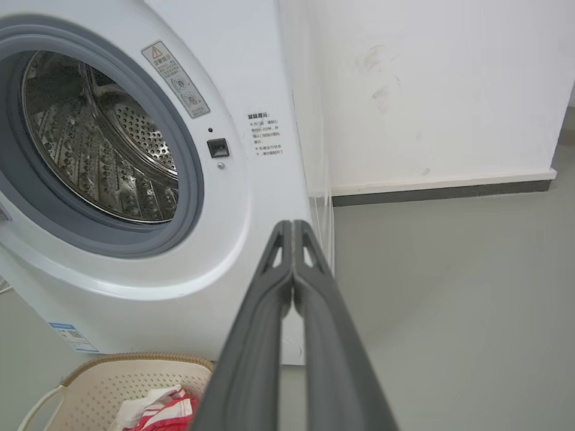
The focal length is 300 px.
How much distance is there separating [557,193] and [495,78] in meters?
0.44

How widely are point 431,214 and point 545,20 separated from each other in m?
0.55

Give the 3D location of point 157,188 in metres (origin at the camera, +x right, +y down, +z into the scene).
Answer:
(-0.356, -0.075, 0.801)

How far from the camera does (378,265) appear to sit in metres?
0.80

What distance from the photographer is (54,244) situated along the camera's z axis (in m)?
0.49

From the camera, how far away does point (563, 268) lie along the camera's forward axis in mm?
668

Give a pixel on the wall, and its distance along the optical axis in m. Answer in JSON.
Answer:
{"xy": [433, 90], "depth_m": 0.787}

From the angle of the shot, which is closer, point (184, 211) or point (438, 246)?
point (184, 211)

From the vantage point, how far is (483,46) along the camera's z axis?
2.326ft

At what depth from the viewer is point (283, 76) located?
27.4 centimetres

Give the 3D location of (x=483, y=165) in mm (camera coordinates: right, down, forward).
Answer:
(597, -153, 886)

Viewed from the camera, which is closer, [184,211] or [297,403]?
[184,211]

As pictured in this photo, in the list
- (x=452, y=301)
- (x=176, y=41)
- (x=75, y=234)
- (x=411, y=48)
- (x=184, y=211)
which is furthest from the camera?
(x=411, y=48)

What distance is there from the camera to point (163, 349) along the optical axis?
0.61 meters

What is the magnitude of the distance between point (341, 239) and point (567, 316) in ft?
1.78

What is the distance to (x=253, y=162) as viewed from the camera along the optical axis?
1.075 ft

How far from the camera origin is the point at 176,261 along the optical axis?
474mm

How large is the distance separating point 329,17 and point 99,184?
2.291 feet
